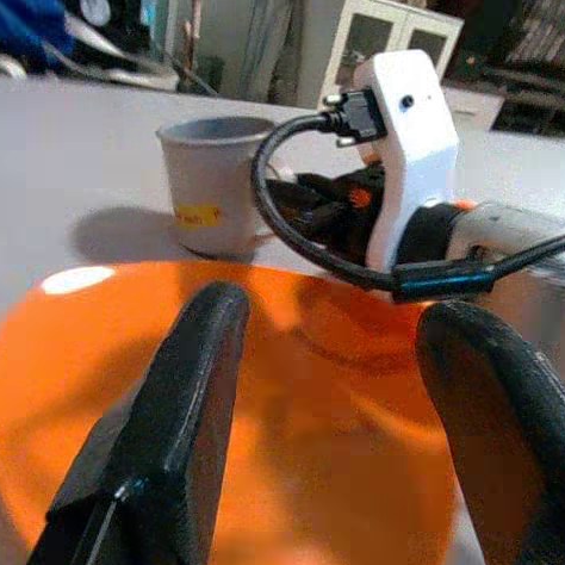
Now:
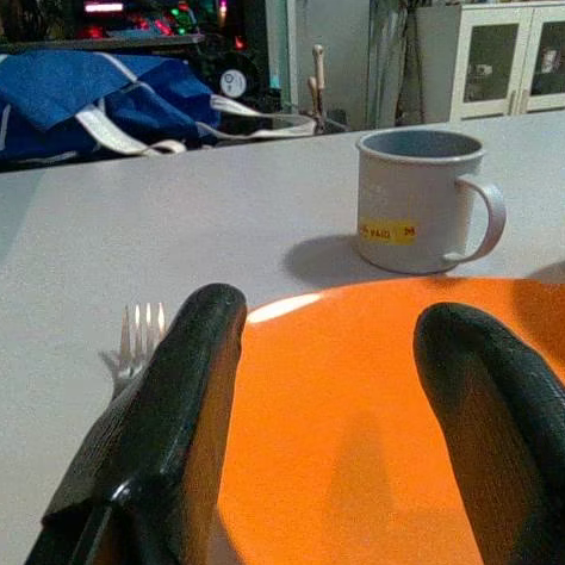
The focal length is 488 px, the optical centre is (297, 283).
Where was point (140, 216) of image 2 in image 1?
out of view
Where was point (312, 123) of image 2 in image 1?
[175, 77]
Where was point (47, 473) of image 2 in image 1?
out of view
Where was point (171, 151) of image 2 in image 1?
[5, 73]
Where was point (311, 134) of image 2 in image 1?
[172, 89]
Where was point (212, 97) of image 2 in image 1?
[68, 19]
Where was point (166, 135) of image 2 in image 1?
[4, 50]
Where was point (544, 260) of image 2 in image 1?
hidden
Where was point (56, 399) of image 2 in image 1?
out of view
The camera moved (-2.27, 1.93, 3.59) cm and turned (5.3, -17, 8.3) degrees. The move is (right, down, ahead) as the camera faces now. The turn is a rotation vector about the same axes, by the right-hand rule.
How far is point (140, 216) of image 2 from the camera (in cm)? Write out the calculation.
Match in image 1: out of view, so can't triangulate
Depth ≈ 43.2 cm
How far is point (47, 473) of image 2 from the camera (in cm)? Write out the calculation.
Match in image 1: out of view, so can't triangulate
Depth ≈ 18.9 cm
